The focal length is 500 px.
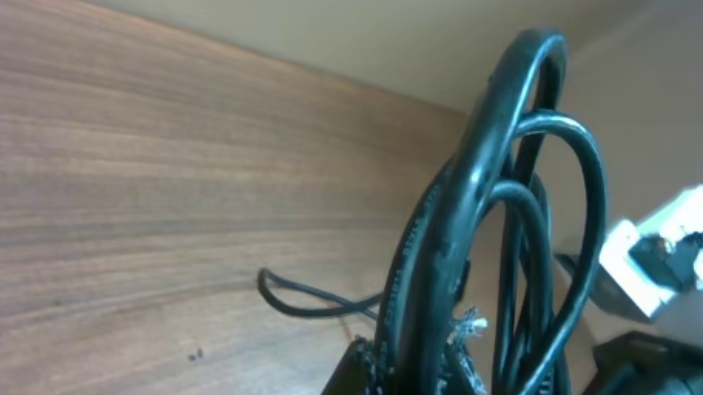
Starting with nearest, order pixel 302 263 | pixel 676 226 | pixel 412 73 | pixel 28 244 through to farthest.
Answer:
pixel 676 226
pixel 28 244
pixel 302 263
pixel 412 73

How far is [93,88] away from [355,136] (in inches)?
12.63

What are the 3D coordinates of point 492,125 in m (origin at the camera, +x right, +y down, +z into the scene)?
(0.024, -0.012, 0.084)

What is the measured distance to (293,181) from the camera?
0.53m

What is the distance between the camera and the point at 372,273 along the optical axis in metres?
0.54

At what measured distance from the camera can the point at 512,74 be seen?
8.9 cm

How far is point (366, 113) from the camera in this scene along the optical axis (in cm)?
71.0

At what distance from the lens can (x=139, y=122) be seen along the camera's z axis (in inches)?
16.98

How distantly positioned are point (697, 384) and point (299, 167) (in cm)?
42.1

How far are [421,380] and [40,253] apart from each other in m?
0.32

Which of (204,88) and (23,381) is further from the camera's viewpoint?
(204,88)

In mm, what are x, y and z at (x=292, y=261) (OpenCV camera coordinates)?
(-53, 59, 469)

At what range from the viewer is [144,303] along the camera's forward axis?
356mm

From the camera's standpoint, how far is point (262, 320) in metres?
0.41

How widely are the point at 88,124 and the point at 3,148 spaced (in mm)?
63

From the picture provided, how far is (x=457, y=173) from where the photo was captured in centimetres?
8.3

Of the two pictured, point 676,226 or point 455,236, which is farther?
point 676,226

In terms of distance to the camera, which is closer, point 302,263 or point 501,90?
point 501,90

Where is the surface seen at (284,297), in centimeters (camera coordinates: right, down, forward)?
(-5.6, 8.6, 44.2)

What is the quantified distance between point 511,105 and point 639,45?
945mm

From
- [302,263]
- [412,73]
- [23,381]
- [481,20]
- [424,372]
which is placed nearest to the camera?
[424,372]

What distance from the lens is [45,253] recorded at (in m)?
0.33

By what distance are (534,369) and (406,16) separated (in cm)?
59.0
